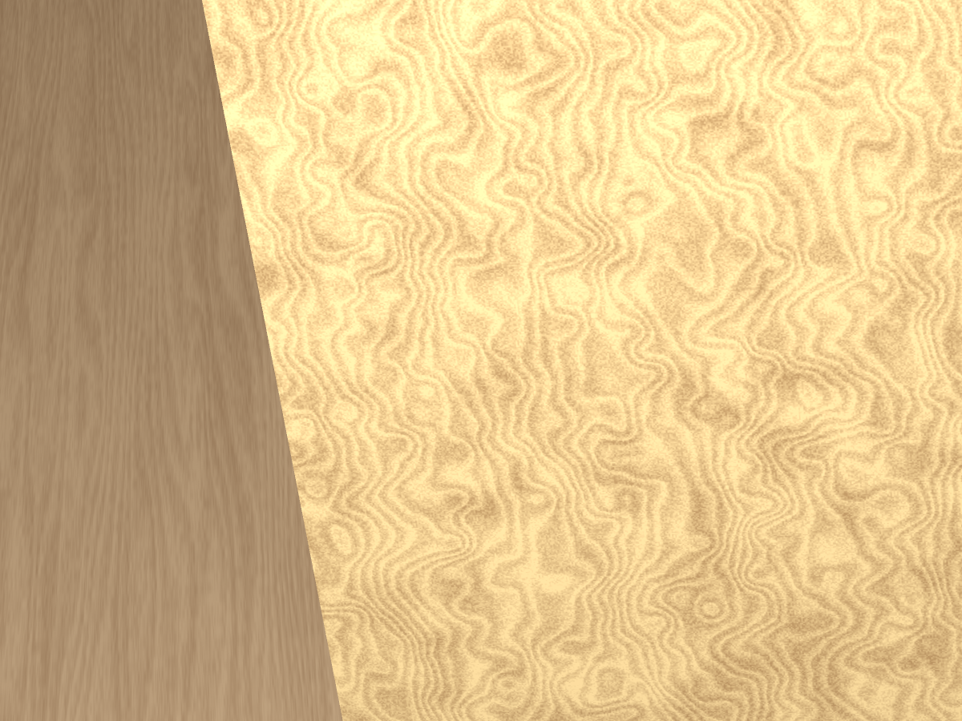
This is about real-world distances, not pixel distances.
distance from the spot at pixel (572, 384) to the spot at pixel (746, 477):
0.045 metres
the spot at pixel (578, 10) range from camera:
0.606 metres
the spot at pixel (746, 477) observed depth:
0.670 metres
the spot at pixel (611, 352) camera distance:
0.654 metres
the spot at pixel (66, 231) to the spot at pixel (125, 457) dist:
0.183 metres
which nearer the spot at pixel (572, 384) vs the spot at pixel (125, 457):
the spot at pixel (572, 384)
